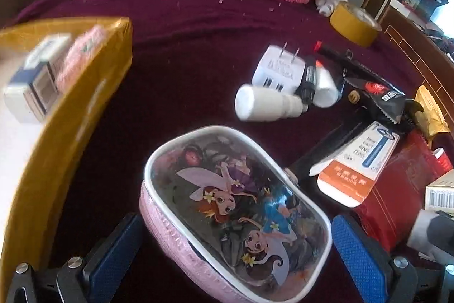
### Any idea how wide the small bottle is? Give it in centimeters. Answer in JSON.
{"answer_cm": 2.5}

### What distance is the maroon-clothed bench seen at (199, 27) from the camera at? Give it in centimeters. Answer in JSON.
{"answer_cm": 23.0}

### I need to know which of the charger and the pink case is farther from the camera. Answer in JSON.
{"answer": "charger"}

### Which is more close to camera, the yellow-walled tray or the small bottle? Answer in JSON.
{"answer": "yellow-walled tray"}

